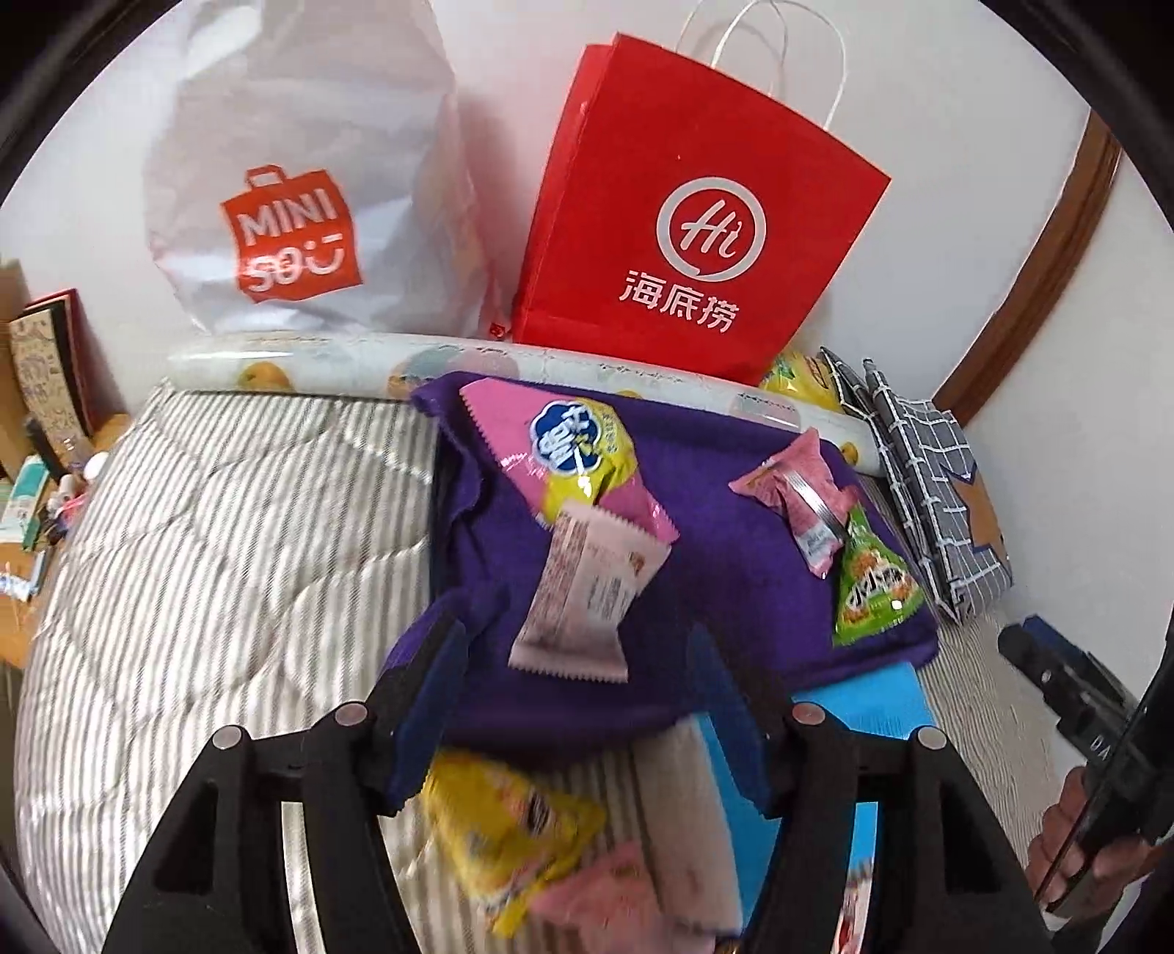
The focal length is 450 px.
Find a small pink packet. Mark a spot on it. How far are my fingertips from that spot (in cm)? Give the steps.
Where the fingertips would meet: at (578, 627), depth ~ 13.1 cm
Small pink packet: at (601, 561), depth ~ 20.1 cm
Forward = object depth - fingertip depth = 20.1 - 13.1 = 7.0 cm
Right of the fingertips ~ 1.0 cm
Down from the fingertips ~ -1.2 cm
Straight-line distance = sqrt(forward**2 + right**2 + down**2) = sqrt(7.0**2 + 1.0**2 + (-1.2)**2) = 7.2 cm
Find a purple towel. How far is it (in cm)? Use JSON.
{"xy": [735, 571], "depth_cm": 26.8}
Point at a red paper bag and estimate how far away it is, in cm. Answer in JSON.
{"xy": [695, 213], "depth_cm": 25.8}
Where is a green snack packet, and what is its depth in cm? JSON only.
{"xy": [882, 594], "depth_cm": 23.4}
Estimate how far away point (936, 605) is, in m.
0.33
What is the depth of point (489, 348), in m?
0.27
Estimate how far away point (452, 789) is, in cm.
11.3
